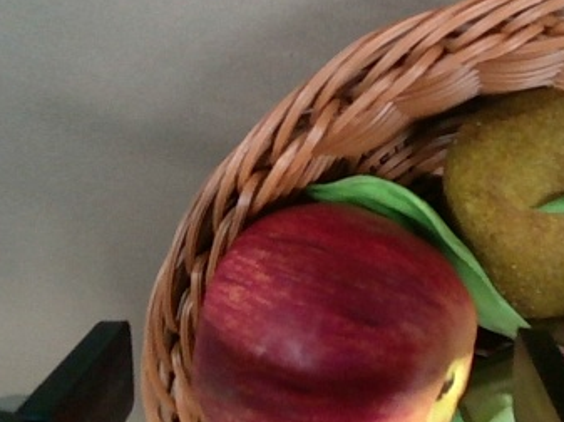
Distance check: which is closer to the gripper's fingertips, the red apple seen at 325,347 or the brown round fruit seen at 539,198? The red apple
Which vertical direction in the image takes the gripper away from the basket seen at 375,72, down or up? Down
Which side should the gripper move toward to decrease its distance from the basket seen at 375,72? Right
